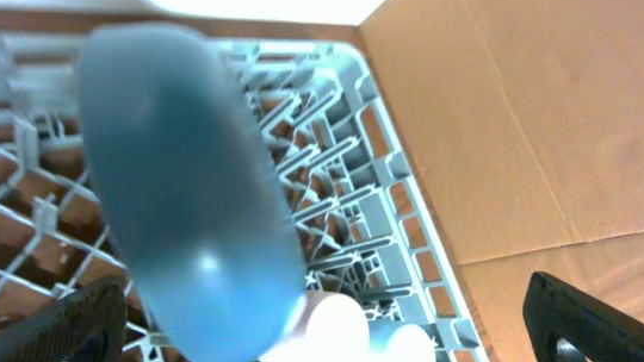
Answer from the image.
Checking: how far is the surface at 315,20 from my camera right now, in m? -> Approx. 0.541 meters.
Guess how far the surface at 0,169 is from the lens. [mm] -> Approx. 293 millimeters.
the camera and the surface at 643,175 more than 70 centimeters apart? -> No.
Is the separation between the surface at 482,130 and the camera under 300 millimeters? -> No.
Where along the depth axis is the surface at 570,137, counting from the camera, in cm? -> Approx. 41.7 centimeters.
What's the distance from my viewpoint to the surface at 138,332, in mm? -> Approx. 311 millimeters.
